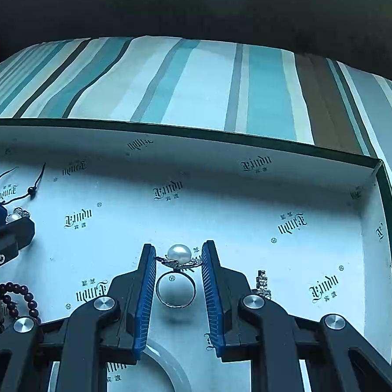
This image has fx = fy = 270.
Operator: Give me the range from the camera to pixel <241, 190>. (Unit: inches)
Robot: 6.5 in.
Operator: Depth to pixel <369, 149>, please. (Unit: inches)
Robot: 8.1 in.
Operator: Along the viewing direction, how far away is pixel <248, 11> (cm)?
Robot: 44.3 cm.
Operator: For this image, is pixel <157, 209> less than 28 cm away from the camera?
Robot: Yes.
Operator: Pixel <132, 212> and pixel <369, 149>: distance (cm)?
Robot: 20.9 cm.
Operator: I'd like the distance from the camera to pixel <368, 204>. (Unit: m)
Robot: 0.142 m.
